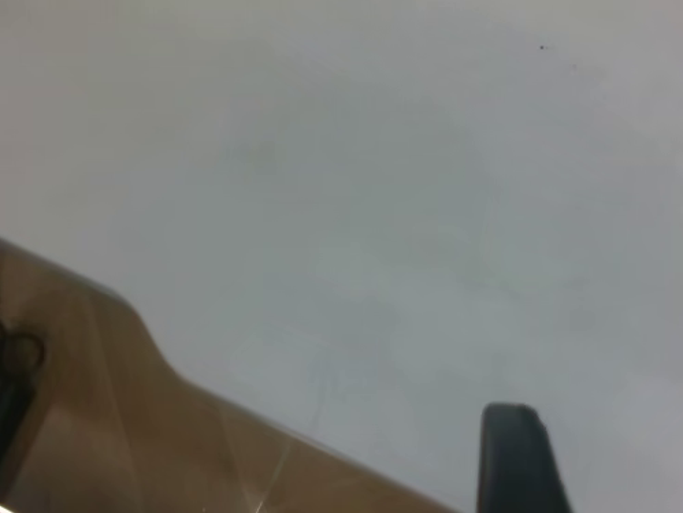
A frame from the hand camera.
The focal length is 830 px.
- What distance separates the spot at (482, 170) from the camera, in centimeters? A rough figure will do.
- About 46 cm
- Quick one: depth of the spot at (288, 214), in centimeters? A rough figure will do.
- About 45 cm
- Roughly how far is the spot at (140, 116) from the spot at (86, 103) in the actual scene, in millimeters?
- About 31 mm
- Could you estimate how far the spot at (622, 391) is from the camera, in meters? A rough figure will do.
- About 0.42 m
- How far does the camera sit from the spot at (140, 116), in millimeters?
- About 468 mm
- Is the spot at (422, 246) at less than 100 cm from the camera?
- Yes
